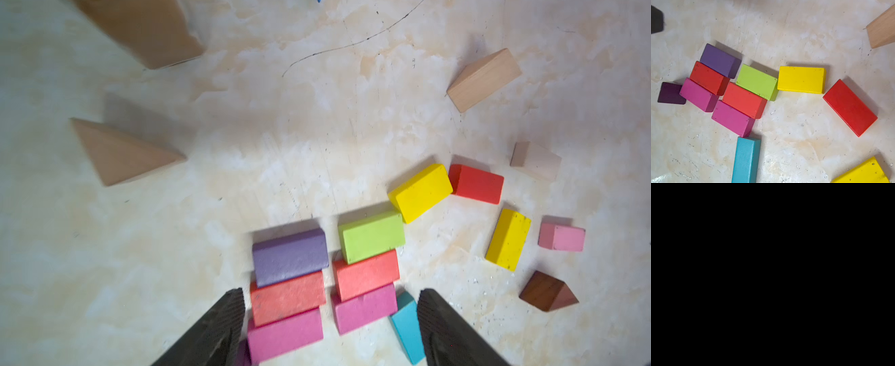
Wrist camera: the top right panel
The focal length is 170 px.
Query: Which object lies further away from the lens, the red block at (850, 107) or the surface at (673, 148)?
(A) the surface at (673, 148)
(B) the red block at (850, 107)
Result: (A)
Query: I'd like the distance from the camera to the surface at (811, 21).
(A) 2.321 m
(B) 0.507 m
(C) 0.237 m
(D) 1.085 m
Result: (C)
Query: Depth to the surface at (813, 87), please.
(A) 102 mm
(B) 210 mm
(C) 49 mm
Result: (B)
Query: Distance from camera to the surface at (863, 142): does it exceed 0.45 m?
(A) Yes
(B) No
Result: (B)
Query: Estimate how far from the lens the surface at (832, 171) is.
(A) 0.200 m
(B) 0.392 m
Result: (A)
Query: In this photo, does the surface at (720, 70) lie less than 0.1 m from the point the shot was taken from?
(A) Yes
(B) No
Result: (B)
